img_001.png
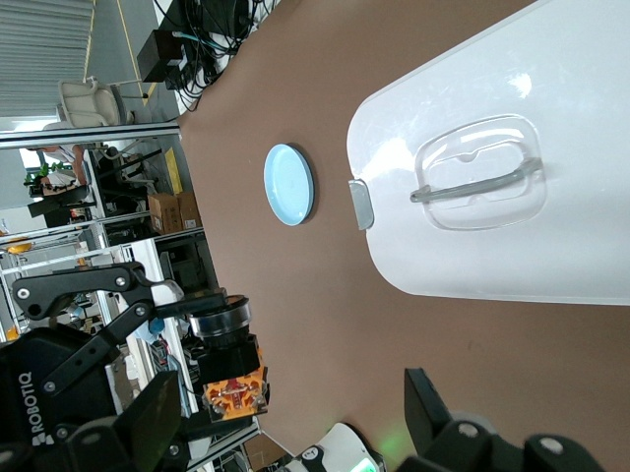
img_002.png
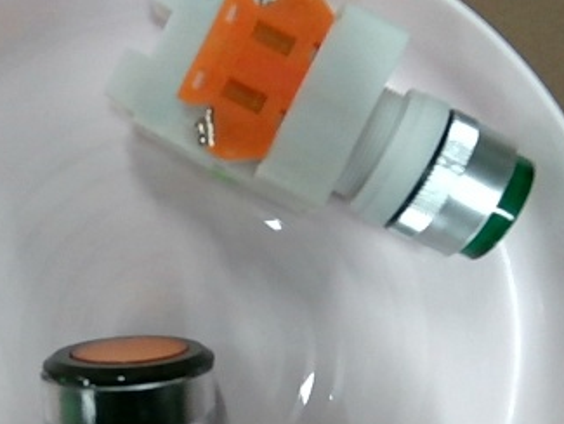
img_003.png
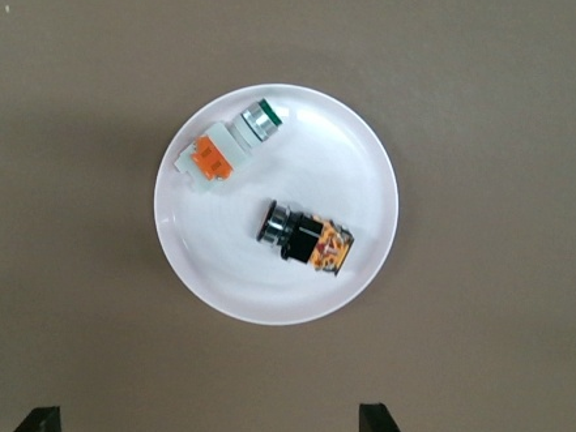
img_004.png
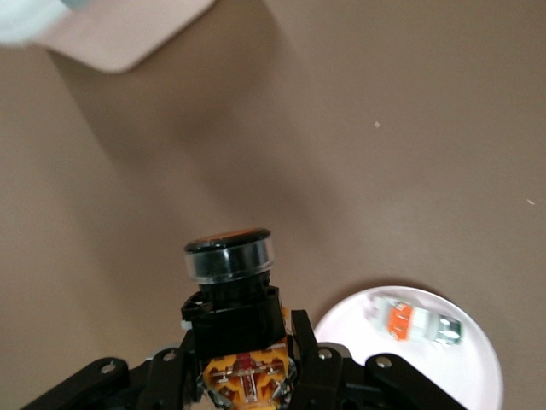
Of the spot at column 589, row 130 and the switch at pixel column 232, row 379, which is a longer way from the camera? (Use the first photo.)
the spot at column 589, row 130
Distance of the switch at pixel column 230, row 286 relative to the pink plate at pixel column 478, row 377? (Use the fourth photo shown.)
327 millimetres
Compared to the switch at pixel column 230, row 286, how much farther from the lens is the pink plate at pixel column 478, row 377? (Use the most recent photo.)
201 millimetres
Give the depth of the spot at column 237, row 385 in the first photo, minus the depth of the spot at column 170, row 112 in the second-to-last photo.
-156 millimetres
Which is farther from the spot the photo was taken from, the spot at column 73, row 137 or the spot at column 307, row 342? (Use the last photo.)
the spot at column 73, row 137
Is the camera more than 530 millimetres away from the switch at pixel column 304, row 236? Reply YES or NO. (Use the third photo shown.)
NO
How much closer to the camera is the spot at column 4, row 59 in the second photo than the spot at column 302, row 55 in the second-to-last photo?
237 millimetres
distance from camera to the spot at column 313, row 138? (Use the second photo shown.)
129 millimetres
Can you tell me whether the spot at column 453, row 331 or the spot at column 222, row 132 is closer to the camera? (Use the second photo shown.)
the spot at column 222, row 132
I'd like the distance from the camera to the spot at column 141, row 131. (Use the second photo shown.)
149 millimetres
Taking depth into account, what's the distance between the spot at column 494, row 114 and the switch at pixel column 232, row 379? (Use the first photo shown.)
295 millimetres
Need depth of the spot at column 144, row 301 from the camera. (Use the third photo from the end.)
148 millimetres
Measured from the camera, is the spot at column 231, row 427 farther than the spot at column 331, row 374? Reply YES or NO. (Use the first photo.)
NO
